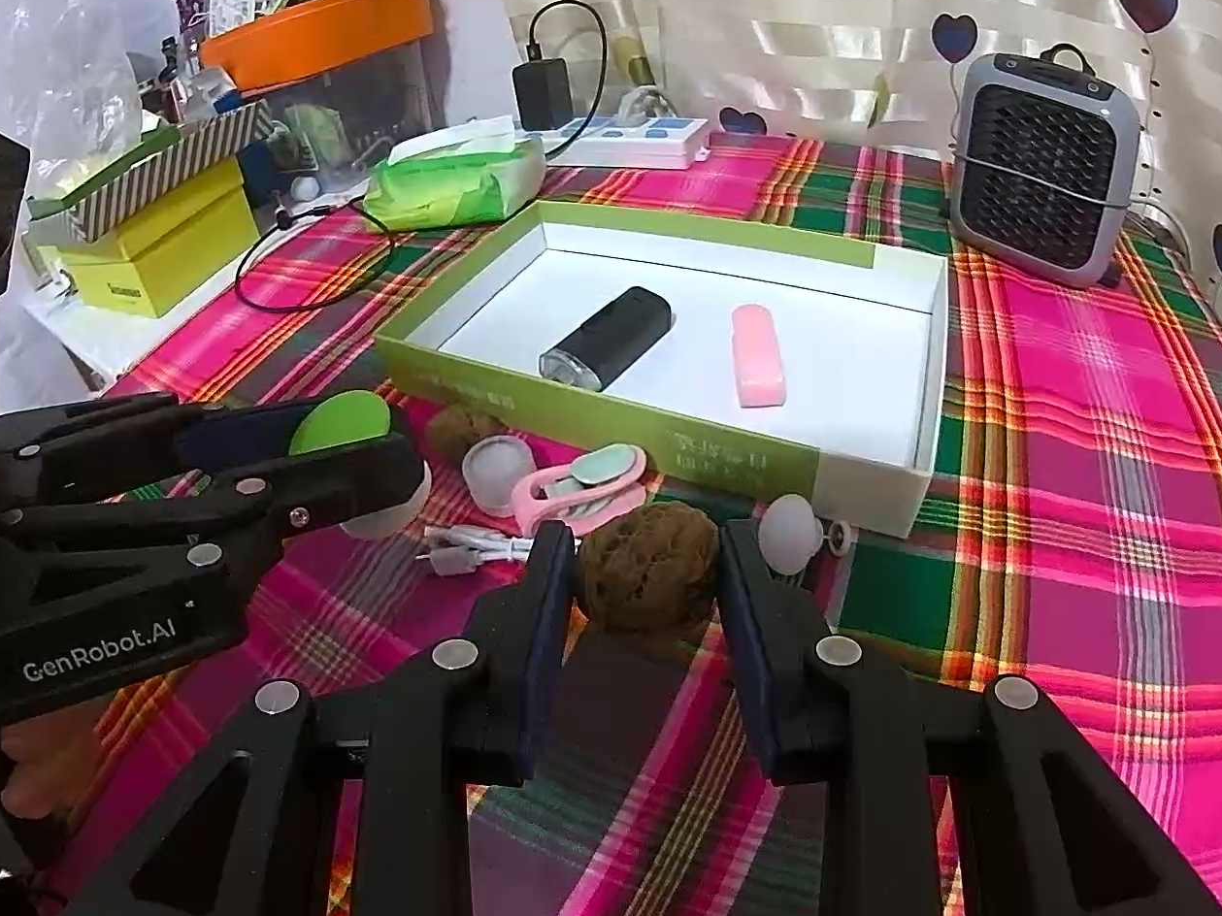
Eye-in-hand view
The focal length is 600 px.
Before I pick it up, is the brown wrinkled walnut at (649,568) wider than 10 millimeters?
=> yep
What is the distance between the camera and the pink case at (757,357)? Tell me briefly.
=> 241 millimeters.
